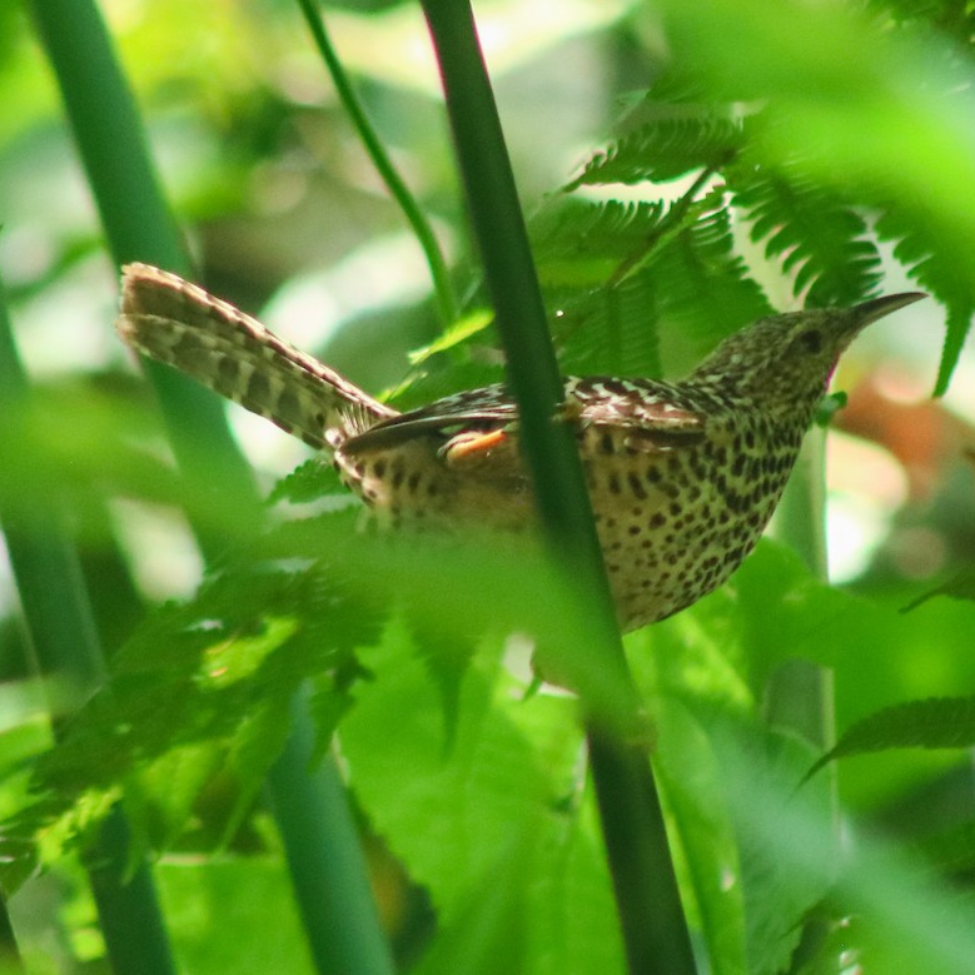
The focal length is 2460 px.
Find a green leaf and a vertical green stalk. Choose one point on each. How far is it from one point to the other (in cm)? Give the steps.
Green leaf: pixel (484, 815), depth ≈ 63.4 cm
Vertical green stalk: pixel (810, 541), depth ≈ 66.0 cm
Difference across the image ≈ 11.0 cm
Depth difference = 66.0 - 63.4 = 2.6 cm
Straight-line distance = sqrt(difference across the image^2 + depth difference^2) = sqrt(11.0^2 + 2.6^2) = 11.3 cm
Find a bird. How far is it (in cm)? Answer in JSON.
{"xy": [477, 467], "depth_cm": 60.8}
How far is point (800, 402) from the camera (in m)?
0.684
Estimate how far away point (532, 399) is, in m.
0.406
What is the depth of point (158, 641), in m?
0.520
